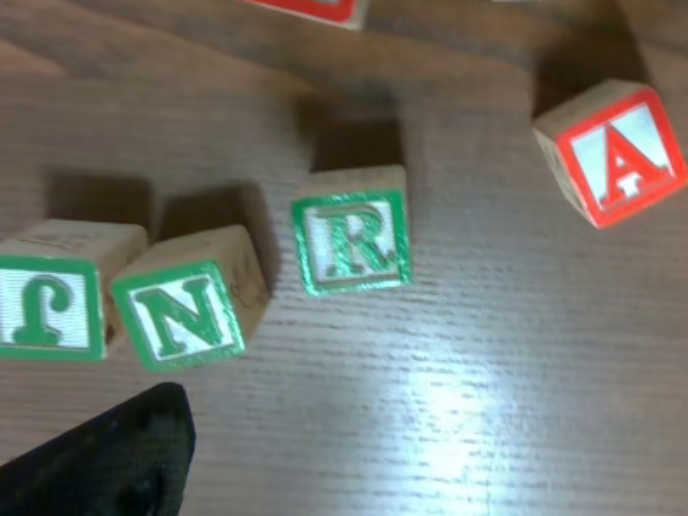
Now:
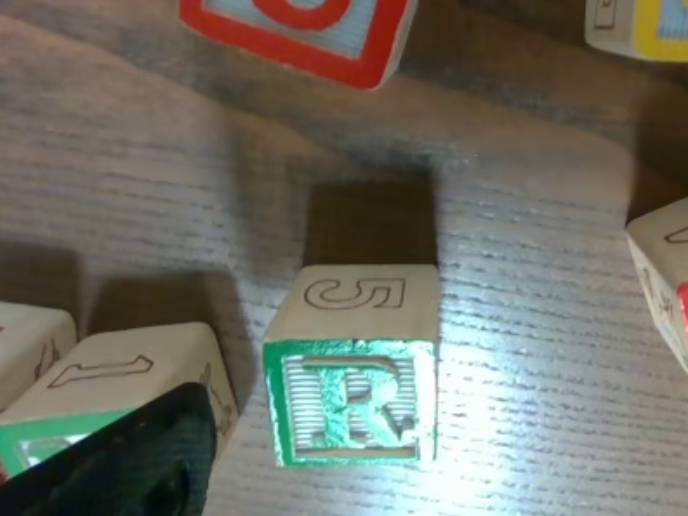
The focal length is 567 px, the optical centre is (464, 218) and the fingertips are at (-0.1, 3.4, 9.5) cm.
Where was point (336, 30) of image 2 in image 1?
out of view
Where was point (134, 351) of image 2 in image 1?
[195, 241]
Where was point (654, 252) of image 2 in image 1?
[544, 126]
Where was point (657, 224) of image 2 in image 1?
[549, 115]
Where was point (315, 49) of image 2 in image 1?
[310, 0]
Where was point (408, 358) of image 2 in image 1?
[387, 205]
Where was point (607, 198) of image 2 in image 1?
[517, 106]
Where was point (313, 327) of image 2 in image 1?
[322, 190]
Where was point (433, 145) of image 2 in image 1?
[393, 78]
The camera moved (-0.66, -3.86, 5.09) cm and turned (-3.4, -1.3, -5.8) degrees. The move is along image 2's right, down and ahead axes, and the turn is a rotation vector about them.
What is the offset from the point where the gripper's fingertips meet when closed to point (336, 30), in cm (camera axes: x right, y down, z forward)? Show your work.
Match in image 1: out of view, so can't triangulate
Estimated depth ≈ 7.9 cm
Right of the camera = (x − centre x) × depth ÷ focal length = (336 − 464) × 7.9 ÷ 567 = -1.8 cm
Down from the camera = (y − centre y) × depth ÷ focal length = (30 − 218) × 7.9 ÷ 567 = -2.6 cm
Offset = (right, down, depth) − fingertips = (-1.8, -2.6, 7.9) − (-0.1, 3.4, 9.5) = (-1.7, -6.0, -1.6) cm
Between the fingers? no
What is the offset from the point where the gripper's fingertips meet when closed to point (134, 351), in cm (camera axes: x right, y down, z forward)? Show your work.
Match in image 1: (195, 241)
Lens distortion: small
With the camera's turn undone = (195, 241) rotated by (3.4, 1.3, 5.8) degrees = (211, 181)
Shift in y = 181 − 351 = -170 px
Pixels from centre = 181 − 218 = -37 px
Depth = (focal length × move down − pixels from centre × move ahead) ÷ shift = (567 × (-3.86) − (-37) × 5.09) ÷ (-170) = (-2188.62 − (-188.33)) ÷ (-170) = -2000.29 ÷ (-170) = 11.8 cm
Right of the camera = (x − centre x) × depth ÷ focal length = (134 − 464) × 11.8 ÷ 567 = -6.9 cm
Down from the camera = (y − centre y) × depth ÷ focal length = (351 − 218) × 11.8 ÷ 567 = 2.8 cm
Offset = (right, down, depth) − fingertips = (-6.9, 2.8, 11.8) − (-0.1, 3.4, 9.5) = (-6.8, -0.6, 2.3) cm
Between the fingers? no
